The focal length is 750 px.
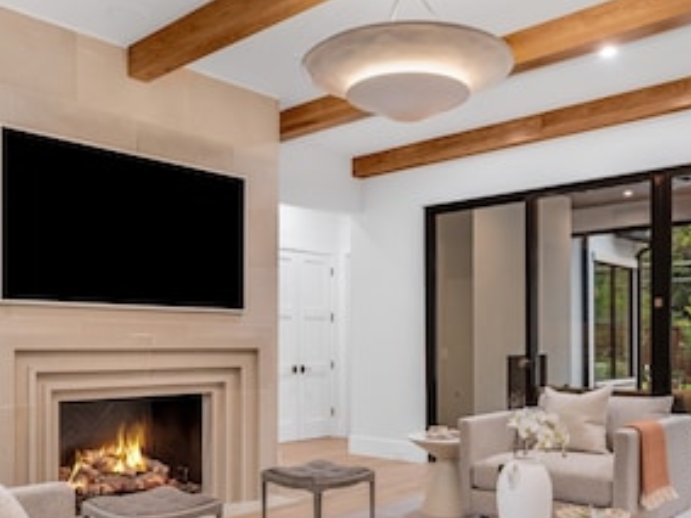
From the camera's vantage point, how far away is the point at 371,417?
7278 millimetres

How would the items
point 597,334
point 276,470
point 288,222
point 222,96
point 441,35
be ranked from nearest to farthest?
point 441,35 < point 276,470 < point 222,96 < point 597,334 < point 288,222

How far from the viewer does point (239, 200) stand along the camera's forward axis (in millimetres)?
5248

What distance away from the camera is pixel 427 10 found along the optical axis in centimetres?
411

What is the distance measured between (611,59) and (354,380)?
3.98m

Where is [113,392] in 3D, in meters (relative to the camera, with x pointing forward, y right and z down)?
(4.42, -1.39, 0.81)

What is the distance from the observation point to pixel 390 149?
23.1ft

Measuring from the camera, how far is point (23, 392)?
395 cm

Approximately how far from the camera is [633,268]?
19.2 ft

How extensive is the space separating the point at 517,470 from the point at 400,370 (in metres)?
4.67

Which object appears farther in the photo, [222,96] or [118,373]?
[222,96]

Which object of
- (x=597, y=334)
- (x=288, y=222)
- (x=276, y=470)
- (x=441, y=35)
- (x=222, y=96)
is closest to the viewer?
(x=441, y=35)

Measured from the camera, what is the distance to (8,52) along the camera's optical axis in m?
4.20

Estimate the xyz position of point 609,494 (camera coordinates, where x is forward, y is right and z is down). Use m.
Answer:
(3.93, 1.44, 1.29)

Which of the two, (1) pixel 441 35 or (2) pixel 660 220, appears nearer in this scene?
(1) pixel 441 35

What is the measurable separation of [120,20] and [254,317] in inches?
81.1

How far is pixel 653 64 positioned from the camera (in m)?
4.85

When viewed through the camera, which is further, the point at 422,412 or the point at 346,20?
the point at 422,412

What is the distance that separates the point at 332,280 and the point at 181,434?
419cm

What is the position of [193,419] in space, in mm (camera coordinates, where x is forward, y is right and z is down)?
(5006, -1034, 1107)

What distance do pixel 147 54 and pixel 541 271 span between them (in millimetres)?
3630

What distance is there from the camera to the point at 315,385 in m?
8.65

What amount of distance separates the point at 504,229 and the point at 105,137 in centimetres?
360
